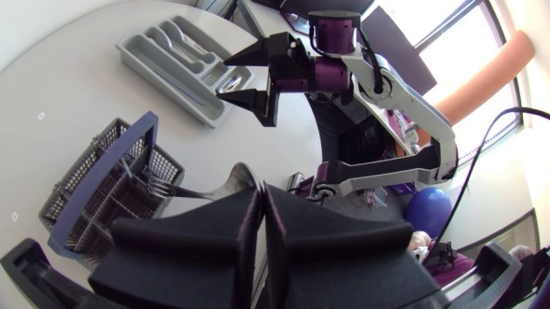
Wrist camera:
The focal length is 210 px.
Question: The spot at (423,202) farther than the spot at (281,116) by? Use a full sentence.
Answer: The depth gap between the spot at (281,116) and the farther spot at (423,202) is 62.7in.

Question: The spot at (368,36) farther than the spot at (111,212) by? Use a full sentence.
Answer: The depth gap between the spot at (111,212) and the farther spot at (368,36) is 42.7in.

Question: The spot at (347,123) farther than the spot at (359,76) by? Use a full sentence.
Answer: The depth gap between the spot at (359,76) and the farther spot at (347,123) is 88.5in.

